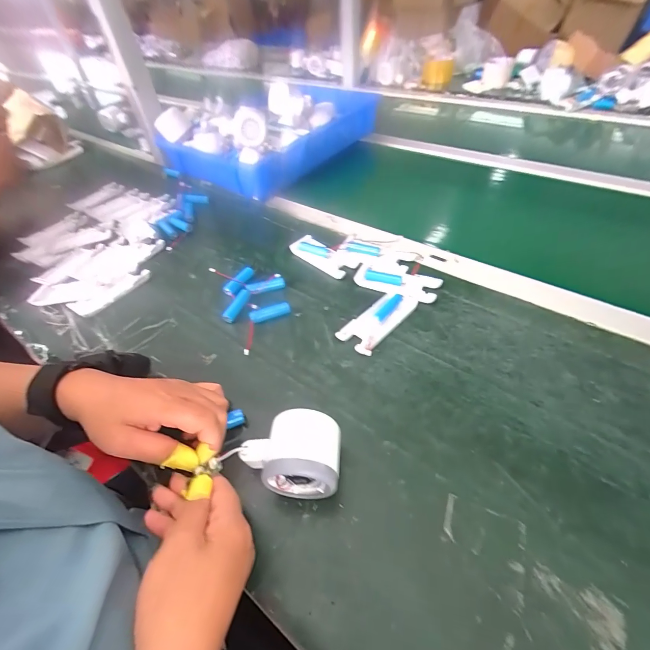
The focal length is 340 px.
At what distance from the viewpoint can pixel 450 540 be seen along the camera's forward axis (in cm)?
25.8

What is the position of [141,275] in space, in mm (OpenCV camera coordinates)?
(-268, -72, 493)

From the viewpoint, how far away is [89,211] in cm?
63.2

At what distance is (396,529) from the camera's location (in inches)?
10.52

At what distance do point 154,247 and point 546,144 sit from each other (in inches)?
37.71

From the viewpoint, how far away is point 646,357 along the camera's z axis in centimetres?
35.0

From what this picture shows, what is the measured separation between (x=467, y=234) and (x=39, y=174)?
41.59 inches

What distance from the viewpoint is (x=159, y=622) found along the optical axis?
18.1 cm

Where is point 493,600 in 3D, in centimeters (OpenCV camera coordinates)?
(11.6, 18.9, 23.2)

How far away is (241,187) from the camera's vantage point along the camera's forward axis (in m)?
0.619

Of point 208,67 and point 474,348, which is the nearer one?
point 474,348

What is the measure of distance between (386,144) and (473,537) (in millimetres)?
744

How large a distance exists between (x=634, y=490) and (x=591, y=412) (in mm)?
67

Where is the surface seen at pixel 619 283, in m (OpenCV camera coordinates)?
(0.628, -0.087, 0.721)

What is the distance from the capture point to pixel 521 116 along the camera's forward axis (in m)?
0.839

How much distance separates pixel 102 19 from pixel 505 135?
923 millimetres

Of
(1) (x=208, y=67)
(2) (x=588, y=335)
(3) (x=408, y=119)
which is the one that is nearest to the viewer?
(2) (x=588, y=335)

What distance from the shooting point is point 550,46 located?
34.55 inches

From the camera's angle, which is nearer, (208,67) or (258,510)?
(258,510)

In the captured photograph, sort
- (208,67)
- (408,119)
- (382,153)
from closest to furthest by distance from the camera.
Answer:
(382,153)
(408,119)
(208,67)

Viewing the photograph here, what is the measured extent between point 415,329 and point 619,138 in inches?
31.84

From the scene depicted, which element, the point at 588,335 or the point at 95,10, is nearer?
the point at 588,335

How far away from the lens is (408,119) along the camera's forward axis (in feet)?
3.367
